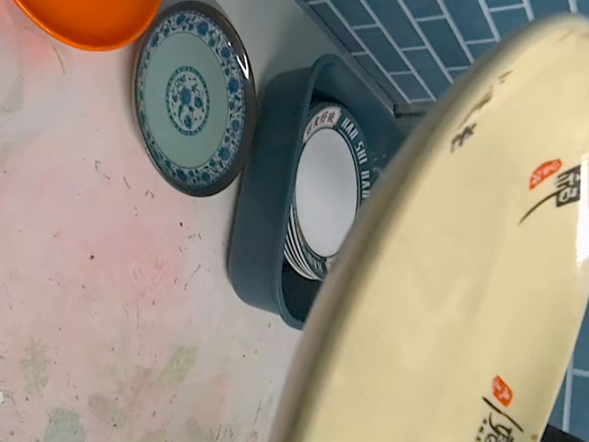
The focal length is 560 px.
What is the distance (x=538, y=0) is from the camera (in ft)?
1.932

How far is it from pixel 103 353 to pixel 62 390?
38 millimetres

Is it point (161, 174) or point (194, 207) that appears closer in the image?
point (161, 174)

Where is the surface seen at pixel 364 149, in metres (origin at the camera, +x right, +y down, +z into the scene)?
(0.080, -0.078, 0.670)

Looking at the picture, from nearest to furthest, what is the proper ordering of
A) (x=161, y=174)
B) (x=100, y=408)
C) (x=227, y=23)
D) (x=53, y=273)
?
(x=53, y=273) → (x=100, y=408) → (x=161, y=174) → (x=227, y=23)

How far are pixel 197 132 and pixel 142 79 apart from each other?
0.075m

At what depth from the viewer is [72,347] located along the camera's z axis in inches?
15.46

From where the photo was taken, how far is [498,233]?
15.6 centimetres

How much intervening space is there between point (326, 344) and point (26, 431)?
36.1 centimetres

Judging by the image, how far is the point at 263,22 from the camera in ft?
1.838

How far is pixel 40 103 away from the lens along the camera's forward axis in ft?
1.175

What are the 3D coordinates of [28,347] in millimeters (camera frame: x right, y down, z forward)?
(-176, 78, 364)

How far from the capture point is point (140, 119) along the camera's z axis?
0.419m

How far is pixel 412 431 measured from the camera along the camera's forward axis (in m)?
0.154

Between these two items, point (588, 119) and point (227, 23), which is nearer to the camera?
point (588, 119)

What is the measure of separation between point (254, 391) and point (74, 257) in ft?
0.877

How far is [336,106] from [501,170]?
476 mm

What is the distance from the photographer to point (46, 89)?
360 millimetres

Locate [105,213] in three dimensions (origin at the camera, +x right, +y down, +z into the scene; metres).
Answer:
(-0.142, -0.005, 0.409)

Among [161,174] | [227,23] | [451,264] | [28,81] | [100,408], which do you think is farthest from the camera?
[227,23]

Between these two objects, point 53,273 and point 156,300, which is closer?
point 53,273

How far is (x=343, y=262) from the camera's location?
0.080 m

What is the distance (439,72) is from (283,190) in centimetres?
39.2
